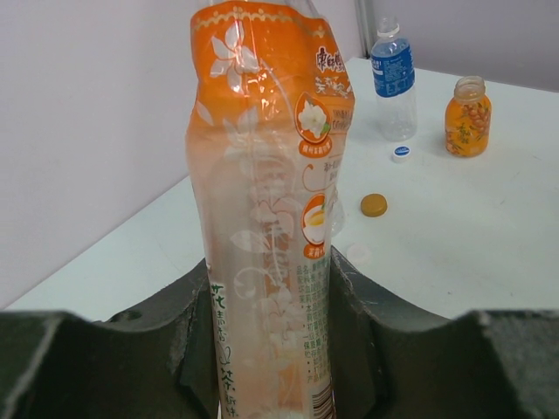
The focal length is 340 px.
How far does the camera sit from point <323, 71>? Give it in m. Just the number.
0.091

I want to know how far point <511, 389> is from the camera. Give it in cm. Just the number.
3.3

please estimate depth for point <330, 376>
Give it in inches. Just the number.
4.2

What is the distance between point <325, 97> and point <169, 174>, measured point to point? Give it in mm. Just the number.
705

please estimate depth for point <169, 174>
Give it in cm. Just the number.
74.3

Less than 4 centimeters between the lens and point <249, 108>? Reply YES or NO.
NO

